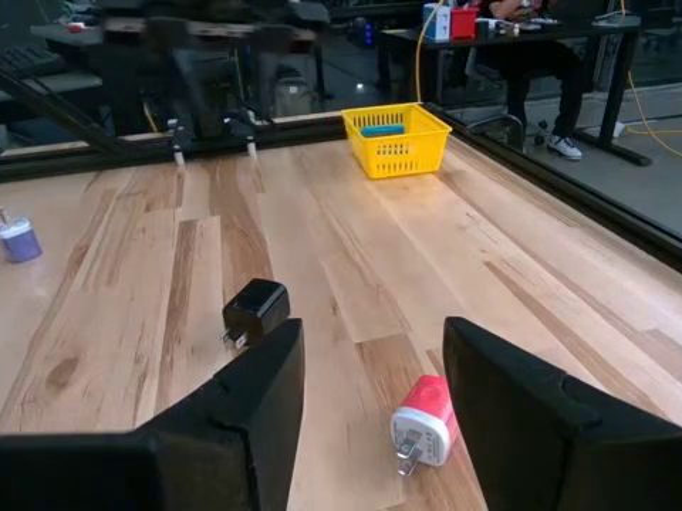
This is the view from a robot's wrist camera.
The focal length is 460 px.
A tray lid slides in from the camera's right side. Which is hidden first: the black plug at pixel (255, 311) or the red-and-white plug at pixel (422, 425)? The red-and-white plug
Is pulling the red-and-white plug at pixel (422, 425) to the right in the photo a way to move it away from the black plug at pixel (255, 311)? Yes
